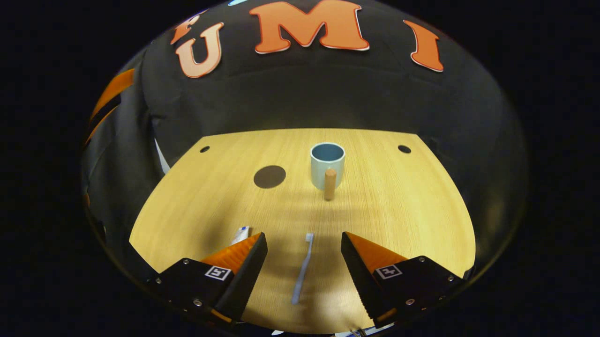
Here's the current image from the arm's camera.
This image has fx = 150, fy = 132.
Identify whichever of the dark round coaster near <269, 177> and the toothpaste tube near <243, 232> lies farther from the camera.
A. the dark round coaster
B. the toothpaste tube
A. the dark round coaster
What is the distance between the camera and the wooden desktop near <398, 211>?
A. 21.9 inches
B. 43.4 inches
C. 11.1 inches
C. 11.1 inches
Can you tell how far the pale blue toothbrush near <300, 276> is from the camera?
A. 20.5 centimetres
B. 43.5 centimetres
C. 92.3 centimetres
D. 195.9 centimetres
A. 20.5 centimetres
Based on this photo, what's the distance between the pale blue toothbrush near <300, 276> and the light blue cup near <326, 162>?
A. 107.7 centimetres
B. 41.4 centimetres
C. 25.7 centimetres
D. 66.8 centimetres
C. 25.7 centimetres
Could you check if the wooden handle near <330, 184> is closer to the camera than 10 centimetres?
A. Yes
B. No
B. No
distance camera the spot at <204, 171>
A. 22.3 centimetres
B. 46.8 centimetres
B. 46.8 centimetres
